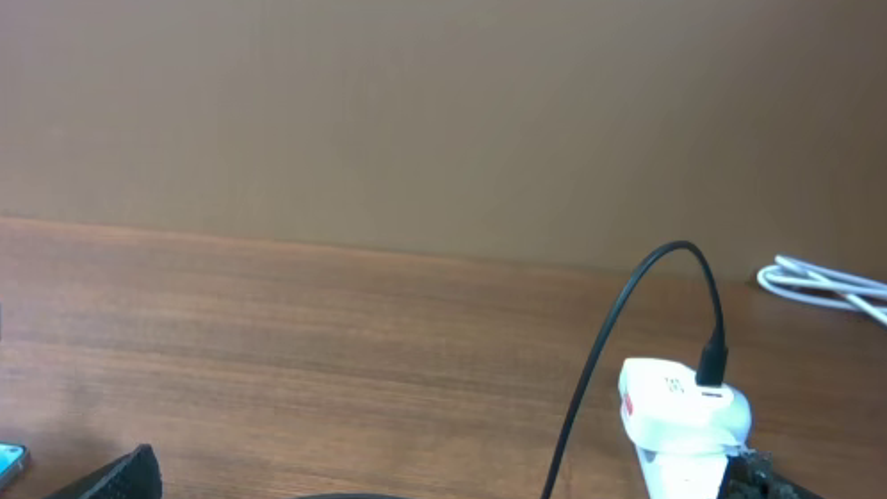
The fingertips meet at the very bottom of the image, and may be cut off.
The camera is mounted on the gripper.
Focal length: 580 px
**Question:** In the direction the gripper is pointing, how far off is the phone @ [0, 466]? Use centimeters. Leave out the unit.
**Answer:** 16.9

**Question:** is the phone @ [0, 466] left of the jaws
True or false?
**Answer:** True

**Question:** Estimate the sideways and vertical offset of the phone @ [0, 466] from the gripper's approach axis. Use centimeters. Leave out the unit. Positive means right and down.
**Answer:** -24.4, 15.8

